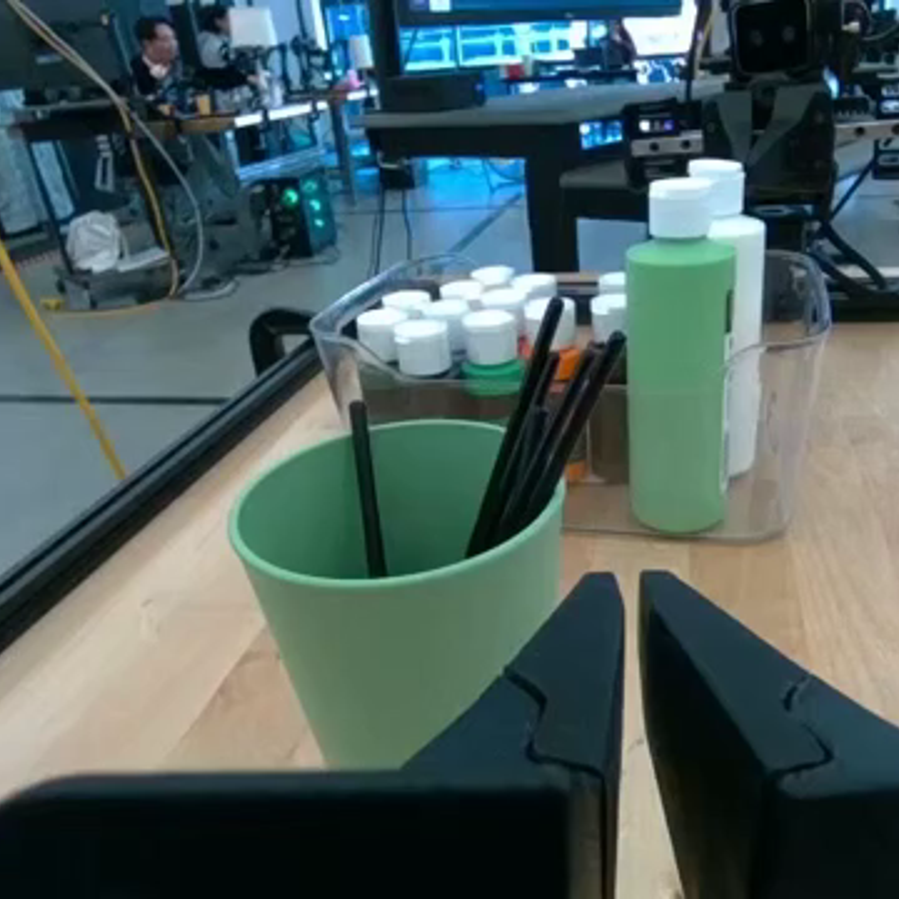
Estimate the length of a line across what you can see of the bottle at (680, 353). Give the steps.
True size ~ 16.4 cm
Opposite edges: (680, 178), (680, 533)
Apparent size = 533 - 178 = 355 px
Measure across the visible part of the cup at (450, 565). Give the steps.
True size ~ 7.5 cm
Opposite edges: (276, 639), (561, 518)
Apparent size = sqrt((561 - 276)**2 + (639 - 518)**2) = 310 px
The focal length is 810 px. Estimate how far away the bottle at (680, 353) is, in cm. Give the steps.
Depth = focal length * true size / apparent size = 810 * 16.4 / 355 = 37.4 cm
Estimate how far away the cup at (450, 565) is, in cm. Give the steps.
Depth = focal length * true size / apparent size = 810 * 7.5 / 310 = 19.6 cm
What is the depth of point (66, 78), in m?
3.59
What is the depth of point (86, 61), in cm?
354.2
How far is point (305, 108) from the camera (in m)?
4.56
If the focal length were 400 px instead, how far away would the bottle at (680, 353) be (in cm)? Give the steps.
Depth = focal length * true size / apparent size = 400 * 16.4 / 355 = 18.5 cm
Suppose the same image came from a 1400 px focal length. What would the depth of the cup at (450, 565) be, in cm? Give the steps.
Depth = focal length * true size / apparent size = 1400 * 7.5 / 310 = 33.9 cm
